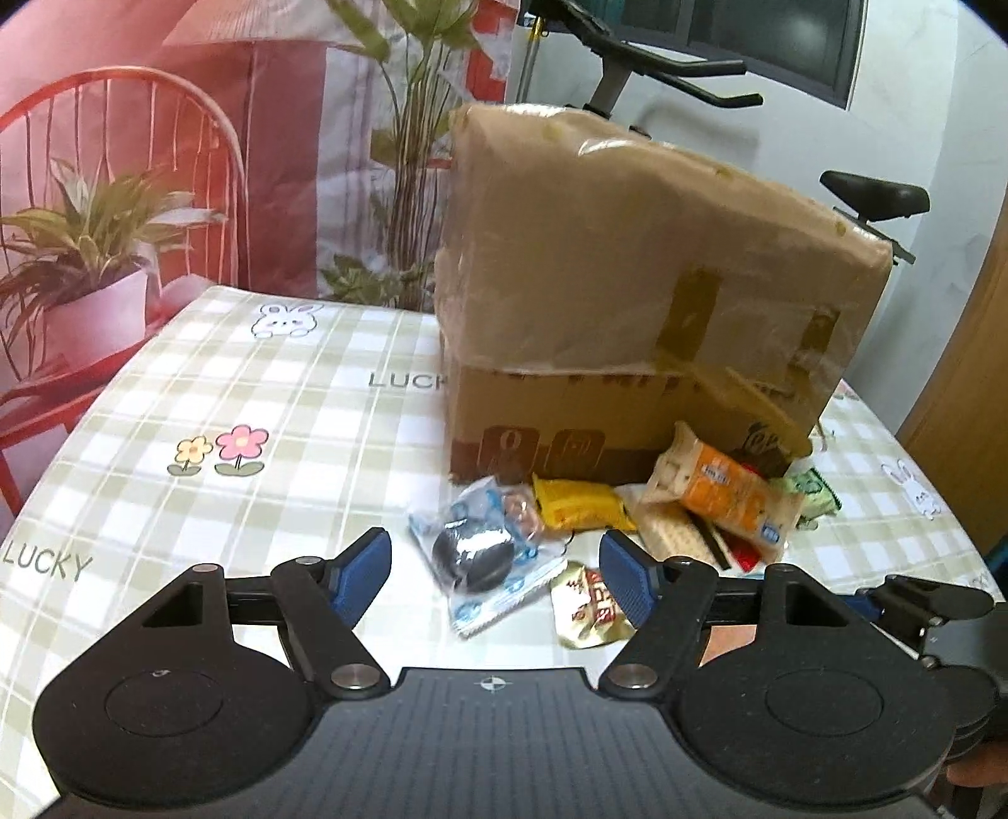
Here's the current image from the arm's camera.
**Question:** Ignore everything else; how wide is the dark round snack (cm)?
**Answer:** 4.5

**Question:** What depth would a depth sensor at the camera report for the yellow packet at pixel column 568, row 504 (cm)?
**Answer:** 29.9

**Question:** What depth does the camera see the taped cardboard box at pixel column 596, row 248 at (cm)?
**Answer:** 21.5

